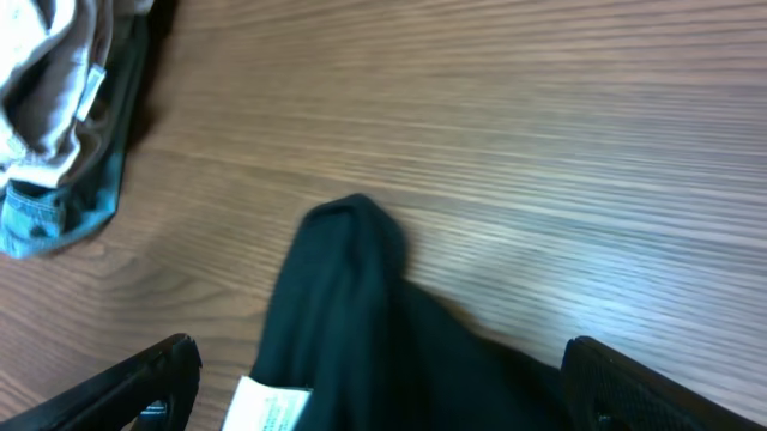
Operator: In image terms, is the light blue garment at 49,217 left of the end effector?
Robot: yes
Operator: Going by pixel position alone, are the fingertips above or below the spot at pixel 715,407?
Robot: above
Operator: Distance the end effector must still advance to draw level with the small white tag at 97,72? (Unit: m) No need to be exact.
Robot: about 0.22 m
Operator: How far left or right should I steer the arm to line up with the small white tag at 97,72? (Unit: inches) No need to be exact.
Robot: left by 8 in
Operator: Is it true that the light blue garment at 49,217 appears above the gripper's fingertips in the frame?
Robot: yes
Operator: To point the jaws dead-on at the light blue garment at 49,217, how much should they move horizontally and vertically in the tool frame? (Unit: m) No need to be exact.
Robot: left by 0.24 m, down by 0.05 m
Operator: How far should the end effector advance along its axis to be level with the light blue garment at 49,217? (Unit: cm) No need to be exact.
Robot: about 18 cm
